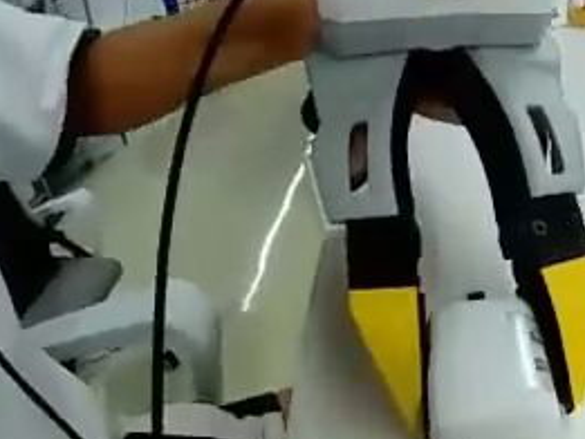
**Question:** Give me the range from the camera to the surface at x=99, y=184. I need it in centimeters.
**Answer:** 373.7 cm

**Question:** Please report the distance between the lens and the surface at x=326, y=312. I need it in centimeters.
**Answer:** 21.4 cm

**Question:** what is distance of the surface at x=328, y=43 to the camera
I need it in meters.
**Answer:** 0.149 m

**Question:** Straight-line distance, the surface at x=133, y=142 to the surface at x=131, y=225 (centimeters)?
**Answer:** 215.1 cm

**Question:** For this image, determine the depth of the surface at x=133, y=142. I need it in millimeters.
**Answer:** 4519 mm

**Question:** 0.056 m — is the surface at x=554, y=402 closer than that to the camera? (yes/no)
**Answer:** No

